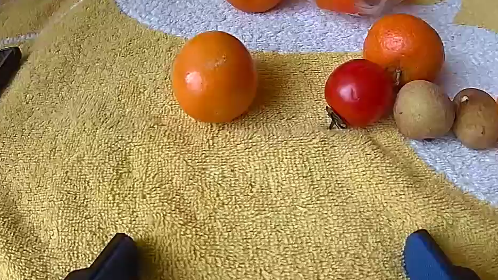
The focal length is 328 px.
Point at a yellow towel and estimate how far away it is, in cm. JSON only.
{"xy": [221, 194], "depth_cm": 12.0}
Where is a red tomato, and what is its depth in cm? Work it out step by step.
Position in the image: (358, 92)
Opposite edges: (336, 67), (386, 117)
Size in pixels = sqrt((386 - 336)^2 + (117 - 67)^2) = 71 px
Real size ≈ 3.0 cm
Distance from the camera = focal length * real size / size in pixels = 328 * 3.0 / 71 = 13.9 cm
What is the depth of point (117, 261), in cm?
9.0
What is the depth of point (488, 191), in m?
0.12
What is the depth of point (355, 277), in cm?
10.1
